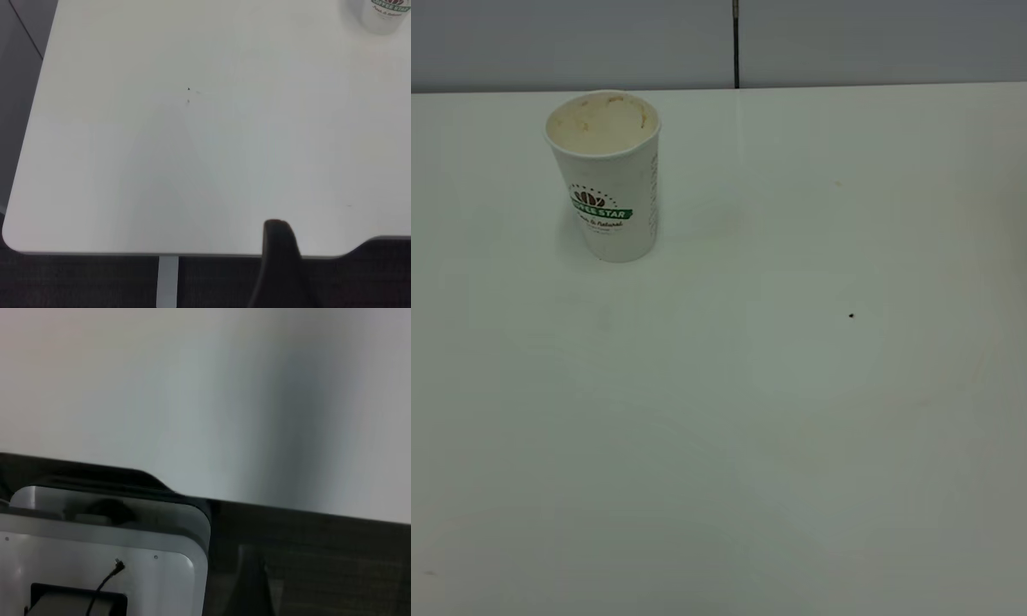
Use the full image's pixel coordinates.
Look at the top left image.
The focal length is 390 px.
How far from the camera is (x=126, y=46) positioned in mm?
607

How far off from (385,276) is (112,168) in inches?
40.51

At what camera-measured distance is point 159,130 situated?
542mm

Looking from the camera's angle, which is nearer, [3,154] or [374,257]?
[3,154]

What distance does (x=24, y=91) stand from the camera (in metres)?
1.006

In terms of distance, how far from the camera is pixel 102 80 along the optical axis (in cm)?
57.9

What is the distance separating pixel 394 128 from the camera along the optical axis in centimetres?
54.0

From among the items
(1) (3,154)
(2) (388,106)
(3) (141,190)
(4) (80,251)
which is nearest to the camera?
(4) (80,251)

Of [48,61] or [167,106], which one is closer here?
[167,106]

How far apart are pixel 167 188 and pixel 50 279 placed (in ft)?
3.006

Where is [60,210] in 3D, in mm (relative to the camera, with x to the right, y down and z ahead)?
(-185, 65, 492)

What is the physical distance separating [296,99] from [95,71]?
297 millimetres

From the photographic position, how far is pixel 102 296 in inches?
47.58

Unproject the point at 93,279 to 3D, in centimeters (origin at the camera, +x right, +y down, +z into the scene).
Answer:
(-35.9, 37.6, 123.0)

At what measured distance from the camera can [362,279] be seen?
1216 mm

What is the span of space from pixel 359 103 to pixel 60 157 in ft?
1.365

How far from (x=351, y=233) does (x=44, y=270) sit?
106.5cm

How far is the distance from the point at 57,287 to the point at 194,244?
92.5cm

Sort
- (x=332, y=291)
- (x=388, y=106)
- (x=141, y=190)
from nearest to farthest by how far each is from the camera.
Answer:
(x=141, y=190), (x=388, y=106), (x=332, y=291)

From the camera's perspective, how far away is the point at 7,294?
1216 mm

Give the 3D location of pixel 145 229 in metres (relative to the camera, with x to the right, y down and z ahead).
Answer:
(-0.079, 0.086, 0.480)

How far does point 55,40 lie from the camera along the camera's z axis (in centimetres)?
61.3
